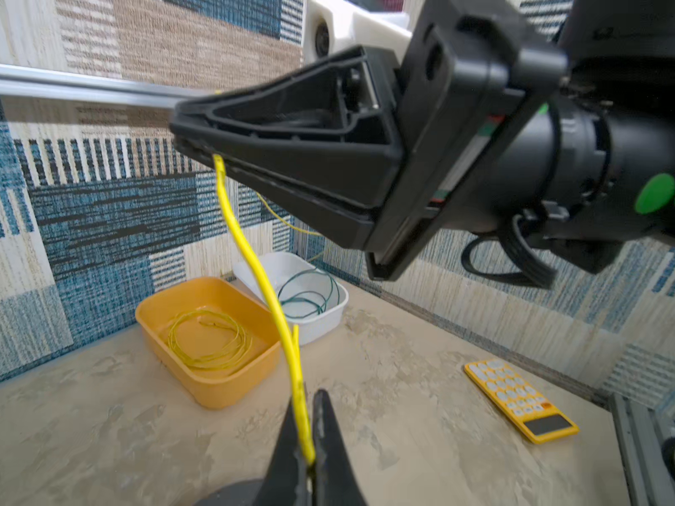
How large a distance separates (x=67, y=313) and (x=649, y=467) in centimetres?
89.5

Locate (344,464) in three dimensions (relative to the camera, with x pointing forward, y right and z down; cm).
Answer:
(6.8, 0.1, 4.6)

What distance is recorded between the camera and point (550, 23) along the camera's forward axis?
0.450m

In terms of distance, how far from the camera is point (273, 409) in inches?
16.07

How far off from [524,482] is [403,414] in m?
0.152

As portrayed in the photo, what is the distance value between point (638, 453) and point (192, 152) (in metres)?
0.667

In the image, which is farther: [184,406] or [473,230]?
[184,406]

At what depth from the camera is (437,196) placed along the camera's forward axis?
95mm

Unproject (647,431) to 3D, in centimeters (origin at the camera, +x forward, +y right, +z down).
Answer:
(48.9, 47.2, 25.5)

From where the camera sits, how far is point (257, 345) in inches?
19.67

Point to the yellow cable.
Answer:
(258, 271)

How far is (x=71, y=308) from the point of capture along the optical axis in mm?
443

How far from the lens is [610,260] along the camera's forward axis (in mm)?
138

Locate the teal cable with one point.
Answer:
(309, 293)

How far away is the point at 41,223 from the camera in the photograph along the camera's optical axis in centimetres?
38.3

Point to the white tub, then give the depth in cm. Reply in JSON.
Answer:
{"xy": [319, 326], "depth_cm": 51.9}

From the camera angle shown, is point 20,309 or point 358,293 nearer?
point 20,309

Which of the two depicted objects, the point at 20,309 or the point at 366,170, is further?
the point at 20,309

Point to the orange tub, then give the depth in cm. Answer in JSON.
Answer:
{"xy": [226, 390], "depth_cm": 37.4}

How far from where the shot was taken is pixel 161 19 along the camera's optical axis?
1.368 ft

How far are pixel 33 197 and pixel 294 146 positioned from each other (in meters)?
0.508

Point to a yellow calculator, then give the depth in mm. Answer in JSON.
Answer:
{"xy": [520, 401], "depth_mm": 479}
